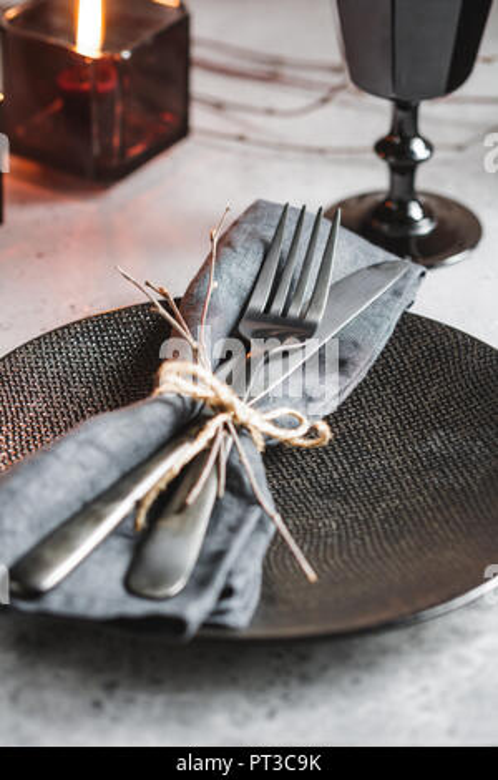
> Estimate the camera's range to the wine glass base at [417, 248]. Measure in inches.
The wine glass base at [417, 248] sits about 34.5 in away.
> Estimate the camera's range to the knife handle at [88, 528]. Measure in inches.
The knife handle at [88, 528] sits about 23.0 in away.
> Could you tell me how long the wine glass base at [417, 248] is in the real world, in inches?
I make the wine glass base at [417, 248] about 3.1 in.
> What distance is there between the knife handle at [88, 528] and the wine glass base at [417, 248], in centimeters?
34.5 cm
